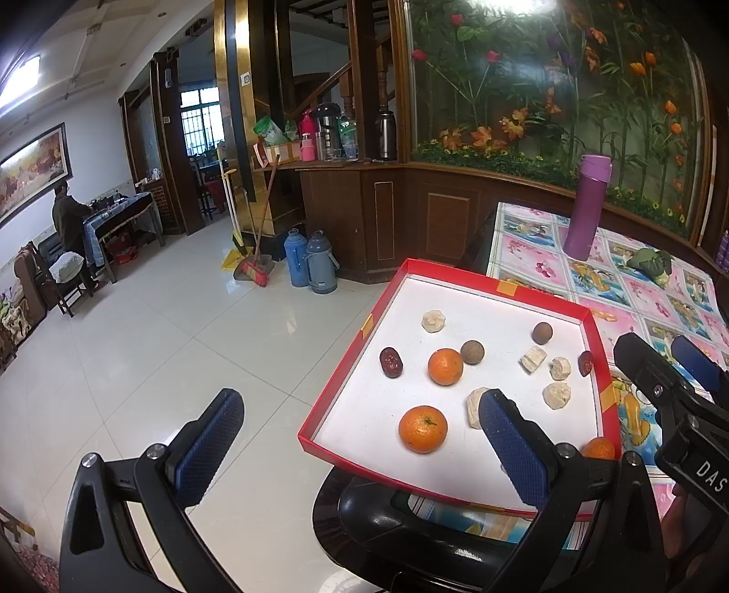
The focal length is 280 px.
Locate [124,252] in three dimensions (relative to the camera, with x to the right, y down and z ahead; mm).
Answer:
(-3021, -722, 2571)

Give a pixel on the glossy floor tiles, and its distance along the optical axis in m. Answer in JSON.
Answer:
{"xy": [151, 346], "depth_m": 1.415}

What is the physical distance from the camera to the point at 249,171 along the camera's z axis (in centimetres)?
174.5

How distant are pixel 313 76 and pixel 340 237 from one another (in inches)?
161.45

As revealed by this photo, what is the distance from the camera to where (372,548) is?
140 mm

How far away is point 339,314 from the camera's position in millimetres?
1554

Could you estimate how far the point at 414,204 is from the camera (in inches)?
57.25

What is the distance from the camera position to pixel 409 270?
1.172 ft

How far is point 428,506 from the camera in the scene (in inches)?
6.33

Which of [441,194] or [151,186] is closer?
[441,194]

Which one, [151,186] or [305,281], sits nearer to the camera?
[305,281]

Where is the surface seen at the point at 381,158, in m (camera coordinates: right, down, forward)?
(0.115, -0.868, 1.456)

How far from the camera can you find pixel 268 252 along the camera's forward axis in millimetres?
2069

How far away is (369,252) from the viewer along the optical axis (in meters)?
1.631

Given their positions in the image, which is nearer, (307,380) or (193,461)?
(193,461)

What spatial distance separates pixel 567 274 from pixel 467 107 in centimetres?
117.2

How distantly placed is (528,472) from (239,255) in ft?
7.778

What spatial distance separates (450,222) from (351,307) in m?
0.729
